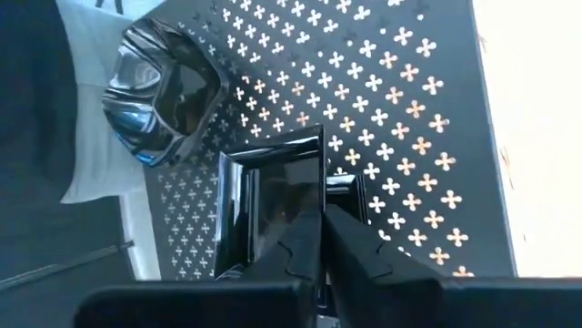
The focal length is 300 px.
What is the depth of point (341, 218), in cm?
9.1
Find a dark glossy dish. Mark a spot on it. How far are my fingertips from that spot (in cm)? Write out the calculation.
Where the fingertips would meet: pixel (324, 215), depth ≈ 10.9 cm
Dark glossy dish: pixel (166, 91), depth ≈ 16.4 cm
Ahead = object depth - fingertip depth = 16.4 - 10.9 = 5.5 cm
Right of the fingertips ≈ -8.3 cm
Down from the fingertips ≈ -5.9 cm
Straight-line distance = sqrt(ahead^2 + right^2 + down^2) = sqrt(5.5^2 + (-8.3)^2 + (-5.9)^2) = 11.6 cm
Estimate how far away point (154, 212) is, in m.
0.22
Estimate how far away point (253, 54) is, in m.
0.16
